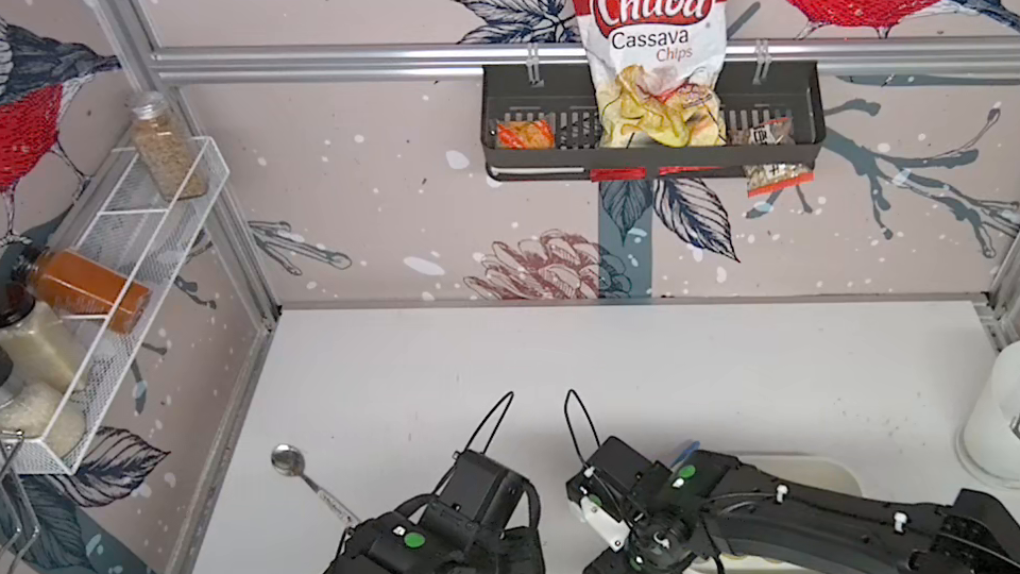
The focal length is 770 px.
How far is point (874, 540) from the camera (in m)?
0.526
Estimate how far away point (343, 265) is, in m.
1.218
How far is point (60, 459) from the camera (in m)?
0.649
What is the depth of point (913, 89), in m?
1.017
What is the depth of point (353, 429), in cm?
107.0
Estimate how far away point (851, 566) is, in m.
0.542
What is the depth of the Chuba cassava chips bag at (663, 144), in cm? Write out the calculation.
Edge pixels: (600, 149), (726, 140)
Physical span ≈ 14.5 cm
Span in the image = √((726 - 600)² + (149 - 140)²) = 126 px
Distance from the camera = focal length × physical span / span in the image = 770 × 14.5 / 126 = 88.6 cm
